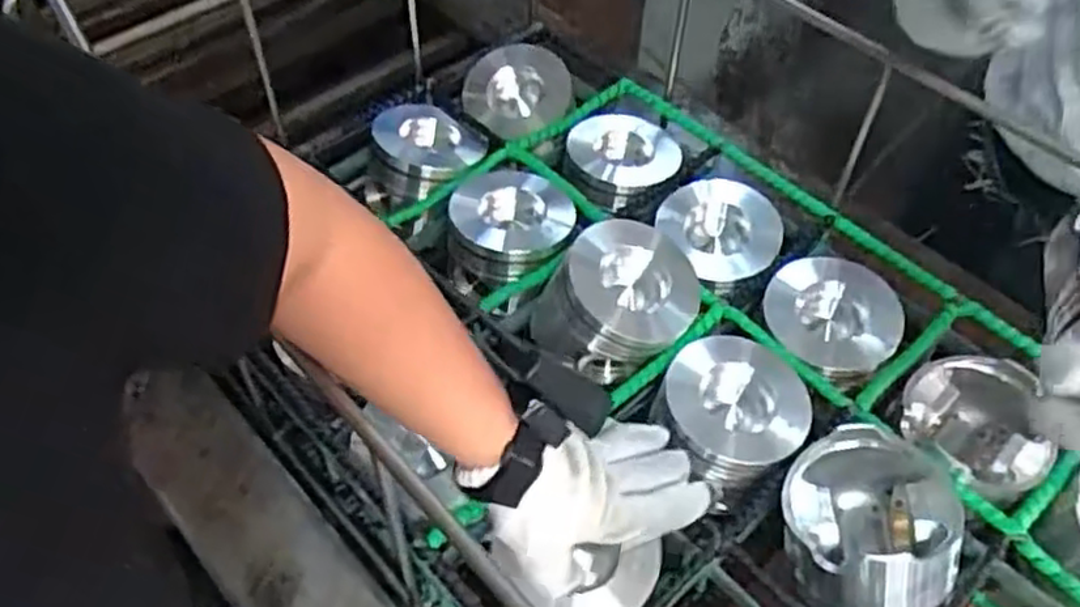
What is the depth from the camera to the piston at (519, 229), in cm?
76.8
